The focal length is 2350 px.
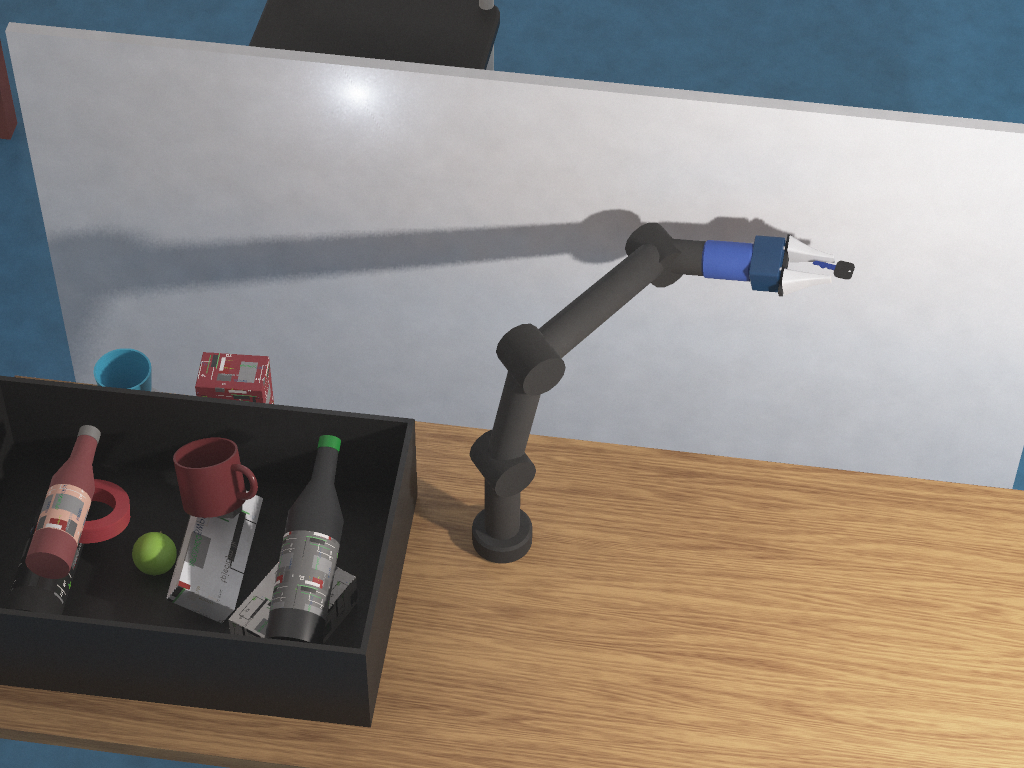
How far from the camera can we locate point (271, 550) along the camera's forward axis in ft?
10.902

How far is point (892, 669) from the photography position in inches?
125.98

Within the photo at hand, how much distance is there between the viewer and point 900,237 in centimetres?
340.2

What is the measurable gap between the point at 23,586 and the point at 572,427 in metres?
1.014

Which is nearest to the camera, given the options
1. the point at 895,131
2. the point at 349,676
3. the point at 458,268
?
the point at 349,676

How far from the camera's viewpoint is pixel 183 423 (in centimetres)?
332.8

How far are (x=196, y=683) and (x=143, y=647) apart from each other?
95mm

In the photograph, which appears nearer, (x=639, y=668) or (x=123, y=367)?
(x=639, y=668)

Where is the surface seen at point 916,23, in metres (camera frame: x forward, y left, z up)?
(5.101, -0.879, 0.784)

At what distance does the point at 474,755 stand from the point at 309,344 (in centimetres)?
90.4

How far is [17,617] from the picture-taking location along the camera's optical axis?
3.046m

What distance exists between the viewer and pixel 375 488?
11.097ft

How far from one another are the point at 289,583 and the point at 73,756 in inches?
37.13

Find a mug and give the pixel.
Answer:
(212, 477)

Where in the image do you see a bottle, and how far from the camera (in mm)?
[308, 554], 3114 mm

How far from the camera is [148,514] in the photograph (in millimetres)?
3364

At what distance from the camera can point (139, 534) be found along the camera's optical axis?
3.340 m

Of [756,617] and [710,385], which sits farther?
[710,385]

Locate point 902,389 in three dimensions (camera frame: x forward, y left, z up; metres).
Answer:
(3.644, -0.606, -0.009)
